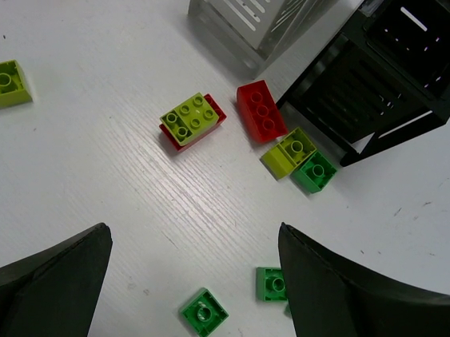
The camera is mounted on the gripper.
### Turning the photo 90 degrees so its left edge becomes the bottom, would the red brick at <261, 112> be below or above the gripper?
above

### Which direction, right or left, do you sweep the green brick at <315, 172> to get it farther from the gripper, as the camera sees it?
right

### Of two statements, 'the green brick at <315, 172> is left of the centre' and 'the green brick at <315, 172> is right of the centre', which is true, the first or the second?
the second

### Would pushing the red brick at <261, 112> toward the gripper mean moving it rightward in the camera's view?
no

